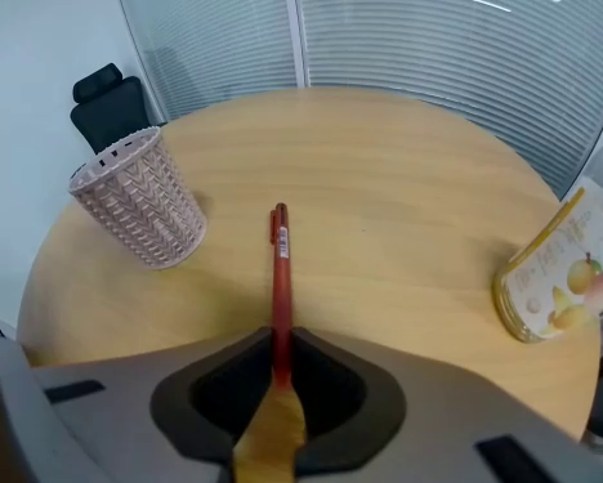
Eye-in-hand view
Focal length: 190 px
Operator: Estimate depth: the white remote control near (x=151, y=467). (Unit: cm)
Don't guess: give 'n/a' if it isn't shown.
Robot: n/a
